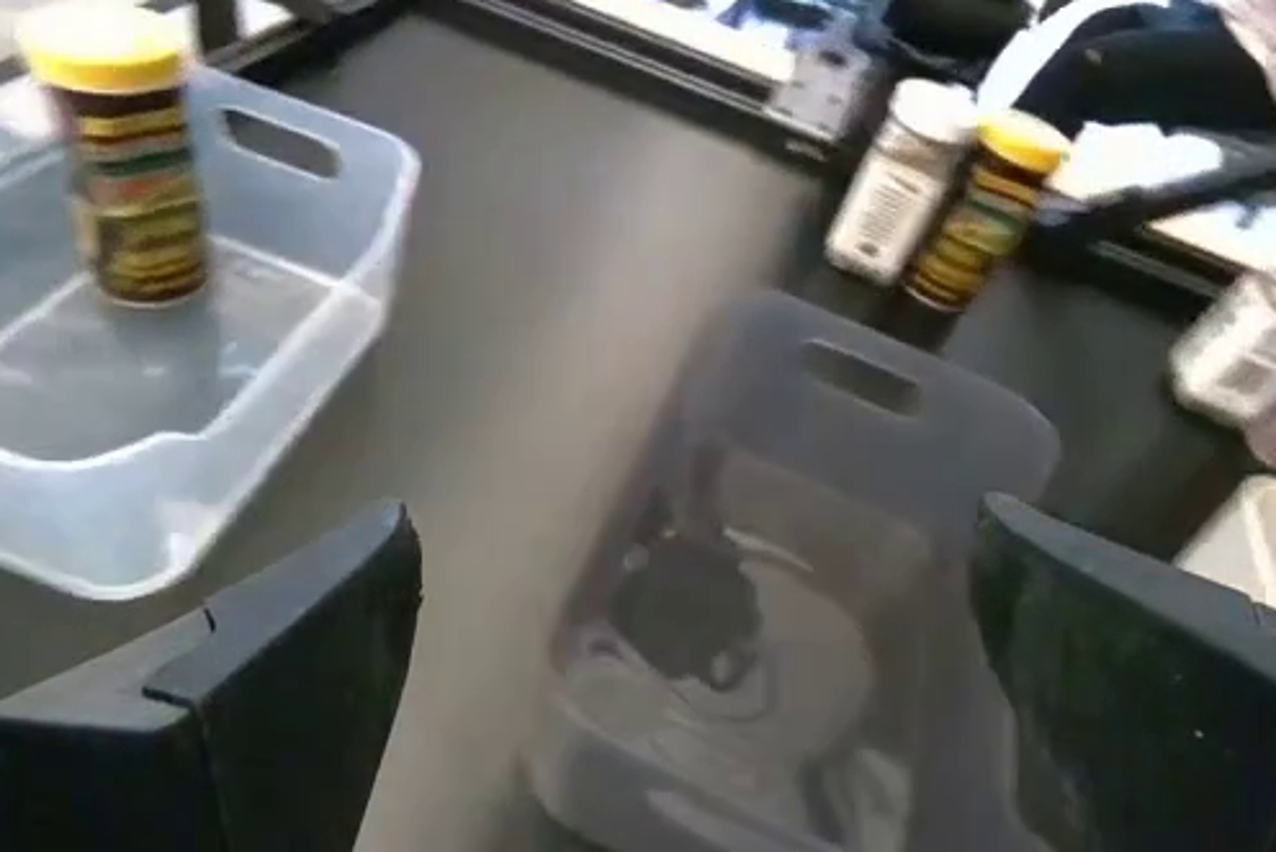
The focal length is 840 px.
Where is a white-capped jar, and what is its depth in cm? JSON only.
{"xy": [901, 181], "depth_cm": 45.6}
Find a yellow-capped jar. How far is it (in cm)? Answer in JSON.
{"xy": [101, 50], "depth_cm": 27.6}
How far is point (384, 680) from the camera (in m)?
0.090
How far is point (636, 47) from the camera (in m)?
0.639
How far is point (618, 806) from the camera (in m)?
0.253
